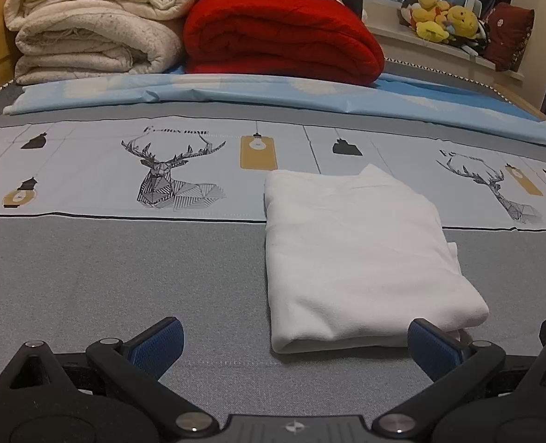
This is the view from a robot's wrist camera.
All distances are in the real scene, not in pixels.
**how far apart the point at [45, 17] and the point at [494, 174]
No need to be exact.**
124 cm

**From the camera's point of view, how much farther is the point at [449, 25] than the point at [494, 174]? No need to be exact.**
66 cm

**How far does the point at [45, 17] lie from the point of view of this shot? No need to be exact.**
70 cm

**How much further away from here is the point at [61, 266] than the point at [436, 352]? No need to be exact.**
24 cm

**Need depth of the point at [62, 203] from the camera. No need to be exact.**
43 cm

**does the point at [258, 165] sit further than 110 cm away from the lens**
No

